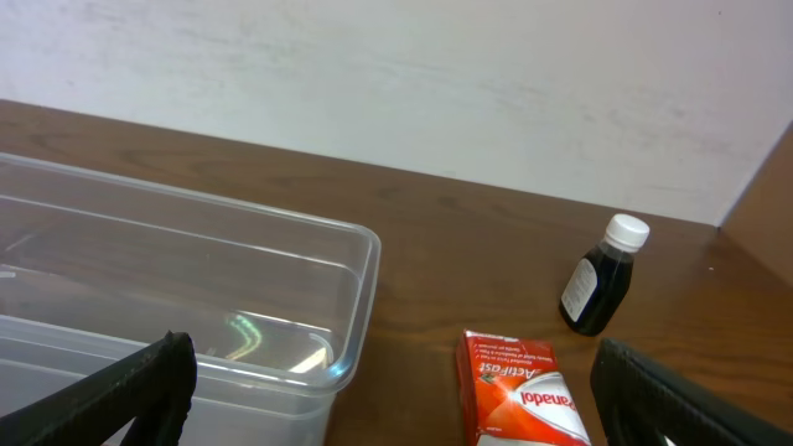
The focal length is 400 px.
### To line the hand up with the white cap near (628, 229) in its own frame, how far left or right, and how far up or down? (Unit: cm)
It's 19.1 centimeters to the right and 7.1 centimeters down.

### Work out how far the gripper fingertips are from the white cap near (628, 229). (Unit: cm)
The white cap near (628, 229) is 30.3 centimeters away.

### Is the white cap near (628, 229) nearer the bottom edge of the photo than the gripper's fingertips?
No.

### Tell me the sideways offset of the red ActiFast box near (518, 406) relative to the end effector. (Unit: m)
Probably 0.077 meters to the right.

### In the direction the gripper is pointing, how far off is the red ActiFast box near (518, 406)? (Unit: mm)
The red ActiFast box near (518, 406): 106 millimeters.

